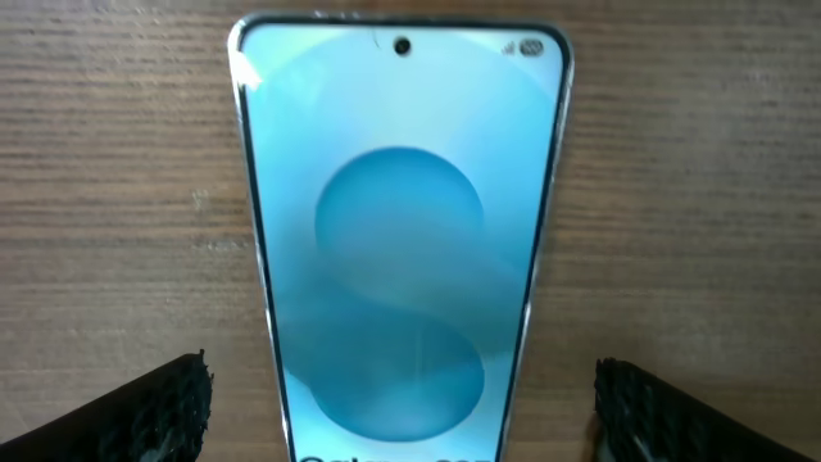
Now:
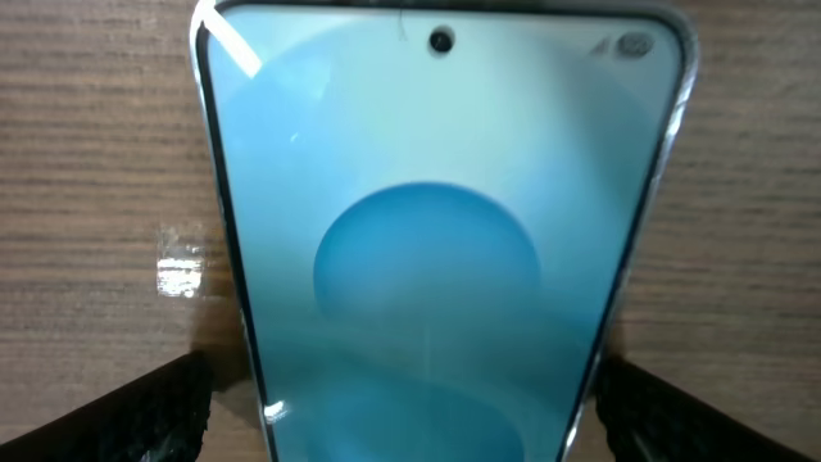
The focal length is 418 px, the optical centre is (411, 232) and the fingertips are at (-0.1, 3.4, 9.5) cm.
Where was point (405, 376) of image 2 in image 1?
[386, 306]
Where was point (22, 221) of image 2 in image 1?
[89, 189]
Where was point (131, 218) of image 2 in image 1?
[174, 185]
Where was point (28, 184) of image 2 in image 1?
[97, 158]
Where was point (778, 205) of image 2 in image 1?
[657, 166]
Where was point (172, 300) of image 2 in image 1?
[202, 253]
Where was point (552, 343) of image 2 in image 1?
[497, 274]
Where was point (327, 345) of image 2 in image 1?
[325, 281]
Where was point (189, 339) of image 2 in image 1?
[214, 286]
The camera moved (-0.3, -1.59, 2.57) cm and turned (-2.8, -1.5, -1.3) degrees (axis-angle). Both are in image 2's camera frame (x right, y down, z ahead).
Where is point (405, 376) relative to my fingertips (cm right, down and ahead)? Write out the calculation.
Match in image 1: (386, 306)
Lens distortion: small
Without the rotation = (386, 306) rotated by (2.8, 1.5, 1.3) degrees = (396, 285)
Shift in y = 285 - 376 = -91 px
Pixels from centre = 285 - 232 = 53 px
Depth = (focal length × move down - pixels from centre × move ahead) / shift = (418 × (-1.59) - 53 × 2.57) / (-91) = (-664.62 - 136.21) / (-91) = -800.83 / (-91) = 8.8 cm
Right of the camera = (x - centre x) × depth / focal length = (405 - 411) × 8.8 / 418 = -0.1 cm
Down from the camera = (y - centre y) × depth / focal length = (376 - 232) × 8.8 / 418 = 3.0 cm
Offset = (right, down, depth) - fingertips = (-0.1, 3.0, 8.8) - (-0.1, 3.4, 9.5) = (0.0, -0.4, -0.7) cm
Would closing now pinch that exact spot? yes
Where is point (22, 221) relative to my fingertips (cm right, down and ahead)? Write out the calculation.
Match in image 1: (89, 189)
Lens distortion: small
Without the rotation = (89, 189) rotated by (2.8, 1.5, 1.3) degrees = (105, 162)
Shift in x = 105 - 22 = 83 px
Pixels from centre = 105 - 411 = -306 px
Depth = (focal length × move right - pixels from centre × move ahead) / shift = (418 × (-0.3) - (-306) × 2.57) / 83 = (-125.4 - (-786.42)) / 83 = 661.02 / 83 = 8.0 cm
Right of the camera = (x - centre x) × depth / focal length = (22 - 411) × 8.0 / 418 = -7.4 cm
Down from the camera = (y - centre y) × depth / focal length = (221 - 232) × 8.0 / 418 = -0.2 cm
Offset = (right, down, depth) - fingertips = (-7.4, -0.2, 8.0) - (-0.1, 3.4, 9.5) = (-7.3, -3.6, -1.5) cm
Would closing now pinch that exact spot? no
